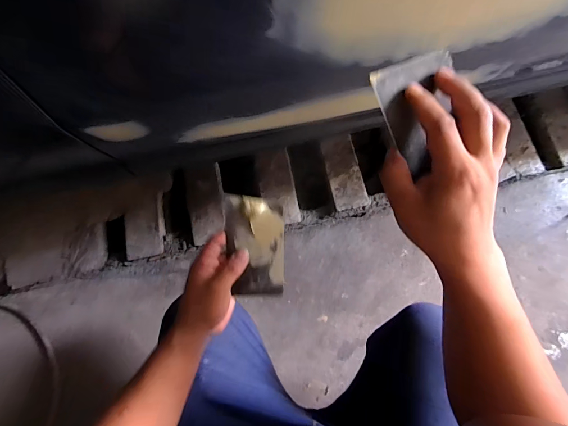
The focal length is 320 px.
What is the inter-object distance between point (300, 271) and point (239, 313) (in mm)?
291

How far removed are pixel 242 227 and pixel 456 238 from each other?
24.1 cm

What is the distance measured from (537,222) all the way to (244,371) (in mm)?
875

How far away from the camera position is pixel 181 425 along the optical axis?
45.0 centimetres

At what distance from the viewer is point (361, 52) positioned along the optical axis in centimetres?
30.8

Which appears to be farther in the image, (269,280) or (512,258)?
(512,258)

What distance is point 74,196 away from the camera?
0.969 meters

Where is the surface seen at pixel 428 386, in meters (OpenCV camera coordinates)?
(0.184, 0.221, 0.419)

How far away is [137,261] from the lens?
0.893 meters

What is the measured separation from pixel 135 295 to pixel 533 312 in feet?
3.441

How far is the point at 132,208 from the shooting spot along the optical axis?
0.891m

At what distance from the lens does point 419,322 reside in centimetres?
46.6

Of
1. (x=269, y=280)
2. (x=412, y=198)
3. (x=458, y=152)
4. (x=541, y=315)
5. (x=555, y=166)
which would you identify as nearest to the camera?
(x=458, y=152)

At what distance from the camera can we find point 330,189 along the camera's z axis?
93.0 centimetres

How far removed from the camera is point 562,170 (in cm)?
96.3

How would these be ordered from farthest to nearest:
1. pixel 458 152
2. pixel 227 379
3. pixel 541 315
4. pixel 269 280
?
pixel 541 315, pixel 227 379, pixel 269 280, pixel 458 152

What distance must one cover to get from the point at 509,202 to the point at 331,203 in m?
0.495

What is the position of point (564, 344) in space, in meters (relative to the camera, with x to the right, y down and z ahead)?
(0.696, 0.326, 0.813)

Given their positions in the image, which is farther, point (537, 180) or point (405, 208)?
point (537, 180)

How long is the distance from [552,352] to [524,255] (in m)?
0.239

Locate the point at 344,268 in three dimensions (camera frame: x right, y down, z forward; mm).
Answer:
(159, 147, 854)

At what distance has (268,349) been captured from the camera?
0.819 m
